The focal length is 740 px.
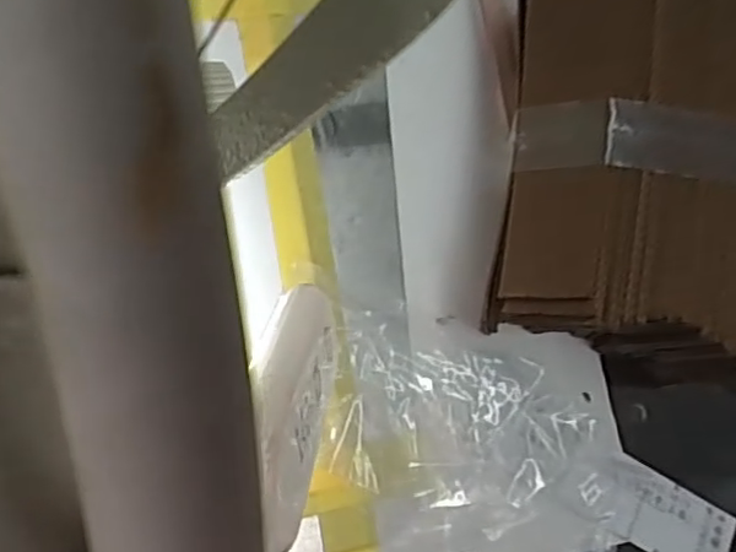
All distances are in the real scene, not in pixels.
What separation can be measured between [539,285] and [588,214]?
1.25 inches

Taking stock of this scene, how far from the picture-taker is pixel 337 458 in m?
0.303

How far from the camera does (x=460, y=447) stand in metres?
0.316

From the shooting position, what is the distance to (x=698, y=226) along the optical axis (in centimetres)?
30.1

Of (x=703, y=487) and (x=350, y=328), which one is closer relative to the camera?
(x=350, y=328)

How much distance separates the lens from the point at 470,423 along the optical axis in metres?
0.314

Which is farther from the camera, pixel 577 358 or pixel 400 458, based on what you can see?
pixel 577 358

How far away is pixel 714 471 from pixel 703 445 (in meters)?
0.016

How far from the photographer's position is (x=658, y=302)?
11.45 inches

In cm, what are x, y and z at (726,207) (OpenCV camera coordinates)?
(13.2, -2.5, 30.8)

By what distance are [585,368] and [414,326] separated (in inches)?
3.30

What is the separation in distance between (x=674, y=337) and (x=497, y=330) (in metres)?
0.070

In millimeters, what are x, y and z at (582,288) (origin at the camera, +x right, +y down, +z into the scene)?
(76, 5, 286)

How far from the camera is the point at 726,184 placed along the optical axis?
1.023 feet

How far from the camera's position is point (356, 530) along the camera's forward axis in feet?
0.994

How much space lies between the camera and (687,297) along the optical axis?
11.63 inches

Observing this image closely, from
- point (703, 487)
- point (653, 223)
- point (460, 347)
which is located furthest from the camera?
point (703, 487)

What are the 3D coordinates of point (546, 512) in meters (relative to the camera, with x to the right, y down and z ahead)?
(0.074, 0.100, 0.324)

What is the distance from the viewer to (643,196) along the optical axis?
0.301 m

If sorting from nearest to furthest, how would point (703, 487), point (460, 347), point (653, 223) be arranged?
point (653, 223) < point (460, 347) < point (703, 487)

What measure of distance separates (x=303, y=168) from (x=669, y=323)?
0.150 meters

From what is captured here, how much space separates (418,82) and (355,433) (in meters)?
0.162

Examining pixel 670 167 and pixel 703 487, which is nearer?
pixel 670 167
